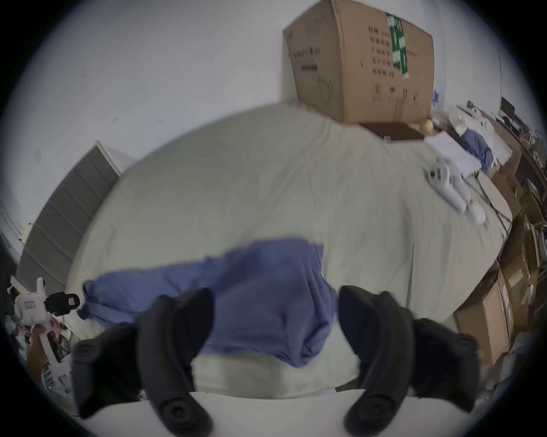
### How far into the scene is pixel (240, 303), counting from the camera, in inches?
Roughly 8.0 inches.

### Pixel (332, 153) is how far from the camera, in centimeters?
Roughly 37.5 centimeters.

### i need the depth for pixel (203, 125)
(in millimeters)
Roughly 902 millimeters.

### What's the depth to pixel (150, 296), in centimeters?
Roughly 22.4 centimeters.

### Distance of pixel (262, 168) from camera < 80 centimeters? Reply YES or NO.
YES.

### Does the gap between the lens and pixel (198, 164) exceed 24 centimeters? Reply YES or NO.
YES.

